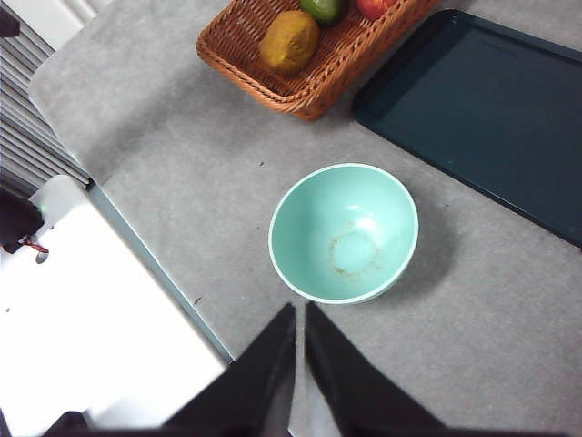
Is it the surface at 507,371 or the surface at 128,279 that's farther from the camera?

surface at 128,279

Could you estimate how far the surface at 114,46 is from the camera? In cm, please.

64.3

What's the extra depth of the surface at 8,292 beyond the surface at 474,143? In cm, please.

11.2

